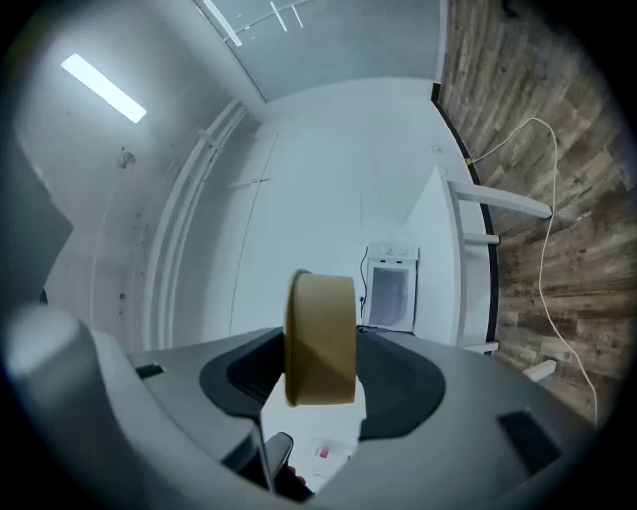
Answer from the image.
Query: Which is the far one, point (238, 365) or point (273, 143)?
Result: point (273, 143)
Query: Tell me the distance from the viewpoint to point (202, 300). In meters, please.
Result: 1.58 m
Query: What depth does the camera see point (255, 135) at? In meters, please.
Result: 1.96 m
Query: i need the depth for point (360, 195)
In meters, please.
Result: 1.20 m
